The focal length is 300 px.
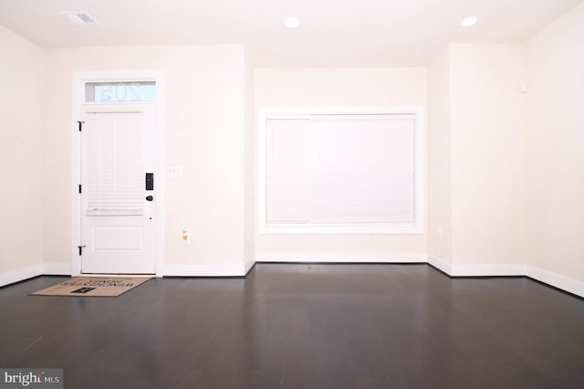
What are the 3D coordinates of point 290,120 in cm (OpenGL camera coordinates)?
(-2, 114, -457)

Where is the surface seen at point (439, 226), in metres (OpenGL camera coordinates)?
(2.03, -0.43, -4.11)

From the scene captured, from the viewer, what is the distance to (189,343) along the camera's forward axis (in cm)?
205

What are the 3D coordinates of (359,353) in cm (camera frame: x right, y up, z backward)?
(43, -103, -192)

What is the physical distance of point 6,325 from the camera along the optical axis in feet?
7.84

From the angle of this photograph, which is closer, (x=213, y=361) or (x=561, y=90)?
(x=213, y=361)

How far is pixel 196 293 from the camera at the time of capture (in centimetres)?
316

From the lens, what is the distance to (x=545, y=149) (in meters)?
3.46

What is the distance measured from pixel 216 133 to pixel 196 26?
1.22m

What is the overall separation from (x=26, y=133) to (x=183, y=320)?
10.8ft

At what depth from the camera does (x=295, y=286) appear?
3373 mm

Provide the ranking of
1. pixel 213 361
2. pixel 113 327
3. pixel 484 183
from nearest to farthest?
1. pixel 213 361
2. pixel 113 327
3. pixel 484 183

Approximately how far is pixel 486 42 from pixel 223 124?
3486 mm

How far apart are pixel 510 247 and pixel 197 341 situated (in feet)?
12.6

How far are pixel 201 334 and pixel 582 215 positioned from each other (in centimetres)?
379

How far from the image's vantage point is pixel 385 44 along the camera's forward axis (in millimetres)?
3789

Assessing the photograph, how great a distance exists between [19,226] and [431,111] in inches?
223

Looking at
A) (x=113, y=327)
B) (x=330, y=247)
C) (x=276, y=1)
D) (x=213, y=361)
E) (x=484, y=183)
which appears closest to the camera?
(x=213, y=361)

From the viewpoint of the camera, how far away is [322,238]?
14.8 ft

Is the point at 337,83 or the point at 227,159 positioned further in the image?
the point at 337,83

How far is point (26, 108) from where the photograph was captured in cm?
374

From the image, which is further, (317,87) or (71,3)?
(317,87)

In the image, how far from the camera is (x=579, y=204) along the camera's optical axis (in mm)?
3039
